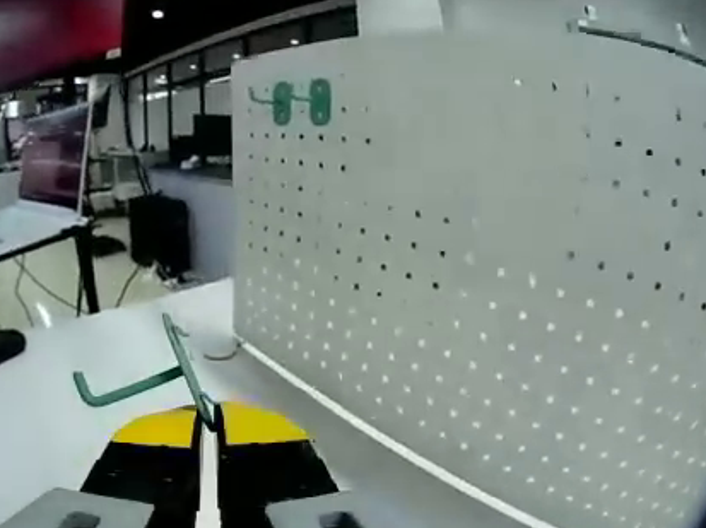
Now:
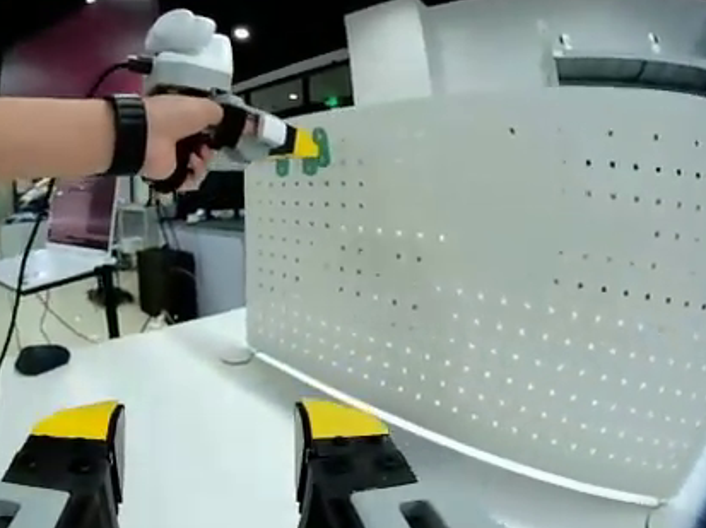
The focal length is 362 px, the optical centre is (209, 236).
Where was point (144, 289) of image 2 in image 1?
[135, 239]
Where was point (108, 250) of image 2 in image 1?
[78, 208]
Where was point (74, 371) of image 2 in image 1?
[30, 363]
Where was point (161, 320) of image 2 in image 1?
[153, 271]
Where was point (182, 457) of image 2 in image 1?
hidden
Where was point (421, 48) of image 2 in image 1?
[435, 2]
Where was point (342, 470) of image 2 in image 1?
on the gripper
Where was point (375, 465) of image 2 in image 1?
on the gripper
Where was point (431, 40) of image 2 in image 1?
out of view
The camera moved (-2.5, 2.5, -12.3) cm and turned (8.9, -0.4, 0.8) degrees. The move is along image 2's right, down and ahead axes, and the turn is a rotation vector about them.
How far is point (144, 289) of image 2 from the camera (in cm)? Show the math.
Same point in image 1: (135, 239)
Lens distortion: small
With the camera's turn undone = (135, 239) rotated by (-8.9, 0.4, -0.8) degrees = (137, 297)
Shift in y = 297 - 289 = 8 px, too small to triangulate
Depth by eye ≈ 296.5 cm
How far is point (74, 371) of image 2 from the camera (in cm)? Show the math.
Same point in image 1: (30, 363)
Lens distortion: too large to triangulate
Depth by eye ≈ 52.7 cm
